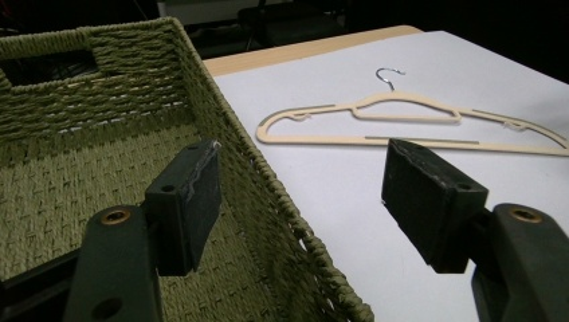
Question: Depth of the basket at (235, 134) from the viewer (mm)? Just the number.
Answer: 200

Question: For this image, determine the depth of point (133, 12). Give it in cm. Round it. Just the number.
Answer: 165

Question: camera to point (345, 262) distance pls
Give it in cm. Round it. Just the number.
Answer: 26

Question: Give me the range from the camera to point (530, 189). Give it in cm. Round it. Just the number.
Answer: 33

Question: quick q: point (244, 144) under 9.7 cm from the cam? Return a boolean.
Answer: false

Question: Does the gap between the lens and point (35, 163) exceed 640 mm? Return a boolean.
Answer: false

